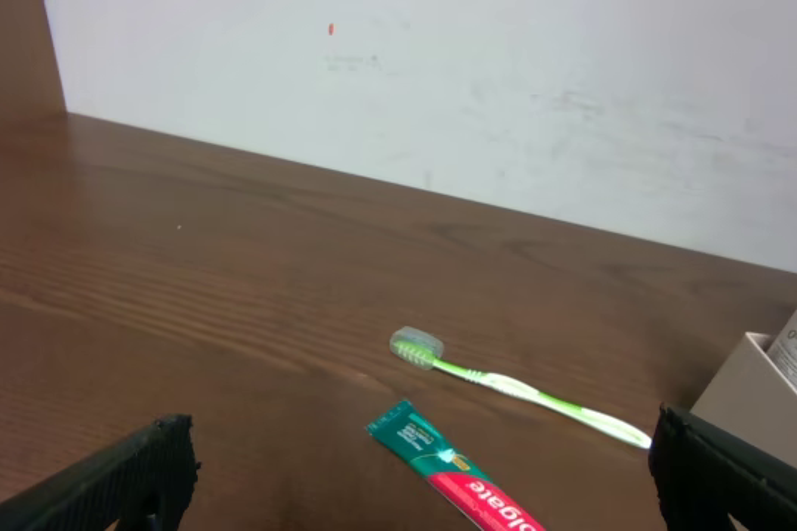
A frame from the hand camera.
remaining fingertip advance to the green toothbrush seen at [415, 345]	22 centimeters
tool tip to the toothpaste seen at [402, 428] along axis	15 centimeters
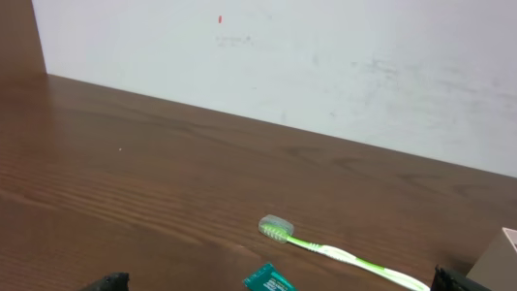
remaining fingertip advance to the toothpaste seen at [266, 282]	15 centimeters
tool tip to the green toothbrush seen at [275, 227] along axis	22 centimeters
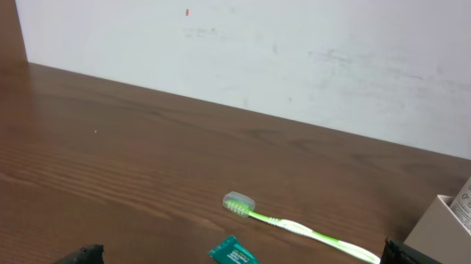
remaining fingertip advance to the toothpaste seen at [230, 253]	15 centimeters
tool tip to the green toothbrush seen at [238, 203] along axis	22 centimeters
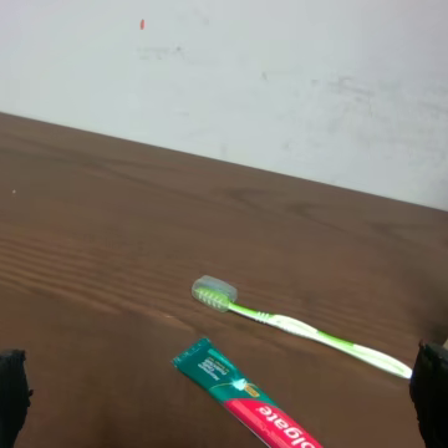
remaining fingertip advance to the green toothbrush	22 centimeters
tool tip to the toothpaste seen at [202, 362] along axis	15 centimeters
